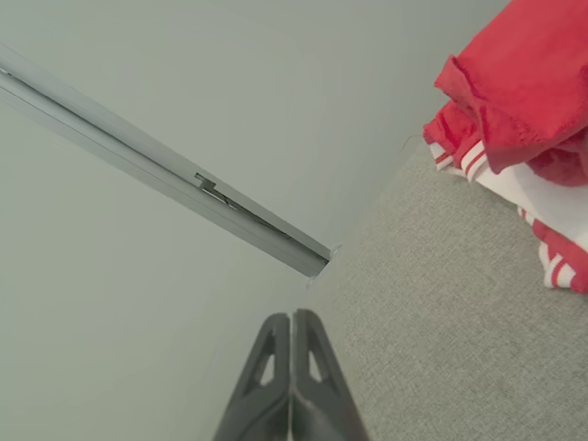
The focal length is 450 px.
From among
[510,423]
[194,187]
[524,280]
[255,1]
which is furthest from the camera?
[194,187]

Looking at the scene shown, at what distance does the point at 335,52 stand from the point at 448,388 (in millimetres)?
562

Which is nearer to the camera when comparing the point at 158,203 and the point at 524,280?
the point at 524,280

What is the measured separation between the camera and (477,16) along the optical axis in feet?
2.182

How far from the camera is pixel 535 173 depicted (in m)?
0.211

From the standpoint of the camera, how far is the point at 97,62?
0.655 m

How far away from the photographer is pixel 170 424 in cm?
85.8

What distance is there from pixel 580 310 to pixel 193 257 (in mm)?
646

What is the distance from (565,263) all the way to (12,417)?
3.317 ft

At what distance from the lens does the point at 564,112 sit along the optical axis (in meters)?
0.161

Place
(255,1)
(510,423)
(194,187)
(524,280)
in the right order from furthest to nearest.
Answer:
(194,187), (255,1), (524,280), (510,423)

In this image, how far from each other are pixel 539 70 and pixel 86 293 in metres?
0.761

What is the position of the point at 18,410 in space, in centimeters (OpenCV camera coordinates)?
(-55.3, 37.7, 82.3)

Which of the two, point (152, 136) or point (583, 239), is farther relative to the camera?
point (152, 136)

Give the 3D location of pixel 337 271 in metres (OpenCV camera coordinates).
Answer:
(0.038, 0.046, 0.402)

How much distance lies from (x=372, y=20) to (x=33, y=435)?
980mm

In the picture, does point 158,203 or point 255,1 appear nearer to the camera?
point 255,1

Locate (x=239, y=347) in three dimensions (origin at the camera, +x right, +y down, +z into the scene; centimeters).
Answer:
(-10.4, 23.8, 80.9)

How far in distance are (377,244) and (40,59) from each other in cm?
56.9

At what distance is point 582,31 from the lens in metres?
0.175

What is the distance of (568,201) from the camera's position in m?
0.190

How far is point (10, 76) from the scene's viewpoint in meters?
0.658

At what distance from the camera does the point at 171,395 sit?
835mm
